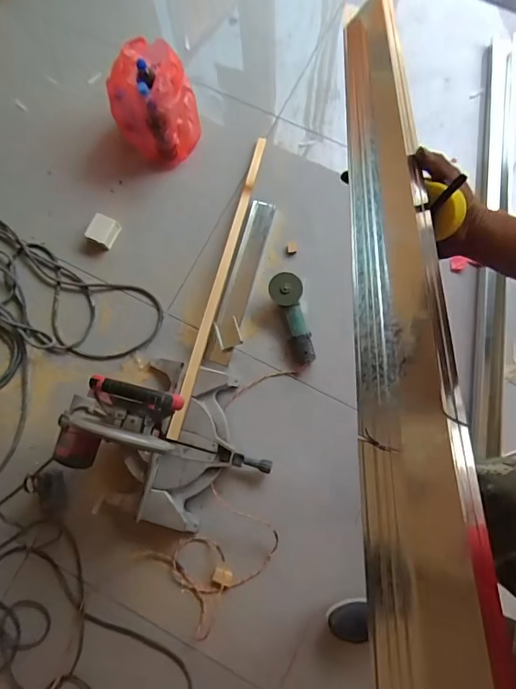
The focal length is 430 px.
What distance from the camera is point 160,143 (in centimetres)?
135.1

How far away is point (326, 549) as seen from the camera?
3.944ft

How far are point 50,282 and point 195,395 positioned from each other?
0.594m

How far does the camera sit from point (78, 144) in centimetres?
142.1

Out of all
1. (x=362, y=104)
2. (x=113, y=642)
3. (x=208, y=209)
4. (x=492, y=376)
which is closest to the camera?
(x=362, y=104)

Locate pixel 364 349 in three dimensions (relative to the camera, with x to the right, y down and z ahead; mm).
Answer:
(103, 4, 421)

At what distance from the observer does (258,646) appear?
1.180 m

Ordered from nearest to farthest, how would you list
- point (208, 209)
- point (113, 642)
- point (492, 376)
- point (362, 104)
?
point (362, 104)
point (113, 642)
point (492, 376)
point (208, 209)

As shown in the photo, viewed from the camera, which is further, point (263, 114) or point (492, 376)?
point (263, 114)

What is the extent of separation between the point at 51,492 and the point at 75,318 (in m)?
0.513

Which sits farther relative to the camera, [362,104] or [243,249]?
[243,249]

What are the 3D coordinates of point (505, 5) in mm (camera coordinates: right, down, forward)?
(893, -1221, 1565)

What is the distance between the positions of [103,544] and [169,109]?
1.277 m

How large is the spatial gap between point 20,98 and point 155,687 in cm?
182.7

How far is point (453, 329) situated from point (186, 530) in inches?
38.23

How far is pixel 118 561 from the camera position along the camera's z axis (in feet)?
4.032

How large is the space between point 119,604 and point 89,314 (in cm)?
83.4

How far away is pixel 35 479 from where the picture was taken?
1162mm

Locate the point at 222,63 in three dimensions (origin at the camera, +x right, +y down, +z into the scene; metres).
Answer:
(-0.171, -1.361, 2.104)

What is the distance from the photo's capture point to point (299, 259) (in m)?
1.421

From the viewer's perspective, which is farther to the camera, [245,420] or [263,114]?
[263,114]

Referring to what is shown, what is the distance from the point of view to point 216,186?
1.470 meters

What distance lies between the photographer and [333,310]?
144.7 centimetres
